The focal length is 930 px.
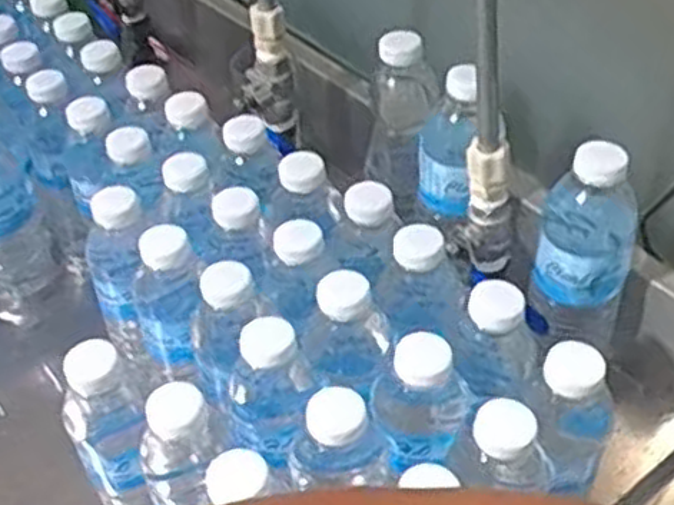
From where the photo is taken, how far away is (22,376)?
0.759 metres

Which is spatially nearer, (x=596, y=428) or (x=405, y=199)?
(x=596, y=428)

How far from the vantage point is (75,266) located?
86.1cm

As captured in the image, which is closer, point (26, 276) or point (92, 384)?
point (92, 384)

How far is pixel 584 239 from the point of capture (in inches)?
24.08

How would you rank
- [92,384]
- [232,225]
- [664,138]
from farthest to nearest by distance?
1. [664,138]
2. [232,225]
3. [92,384]

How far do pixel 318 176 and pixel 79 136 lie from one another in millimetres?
229

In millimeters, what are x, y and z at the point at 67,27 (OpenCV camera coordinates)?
(-246, -206, 850)

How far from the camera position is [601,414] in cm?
53.0

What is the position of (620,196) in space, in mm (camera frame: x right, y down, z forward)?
(182, -36, 604)

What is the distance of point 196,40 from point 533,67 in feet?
1.311

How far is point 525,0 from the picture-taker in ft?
3.295

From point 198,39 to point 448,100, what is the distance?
0.539 meters

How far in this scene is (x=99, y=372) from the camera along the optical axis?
0.521m

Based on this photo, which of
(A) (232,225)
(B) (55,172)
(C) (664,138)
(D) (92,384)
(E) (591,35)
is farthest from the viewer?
(E) (591,35)

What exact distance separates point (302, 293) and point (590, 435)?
0.658ft

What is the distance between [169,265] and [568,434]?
0.879ft

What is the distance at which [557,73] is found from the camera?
3.477ft

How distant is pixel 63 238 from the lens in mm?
846

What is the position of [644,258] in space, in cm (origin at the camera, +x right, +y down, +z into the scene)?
(21.9, 0.4, 67.0)

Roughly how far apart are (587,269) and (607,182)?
66 mm

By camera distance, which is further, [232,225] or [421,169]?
[421,169]

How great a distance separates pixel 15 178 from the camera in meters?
0.796
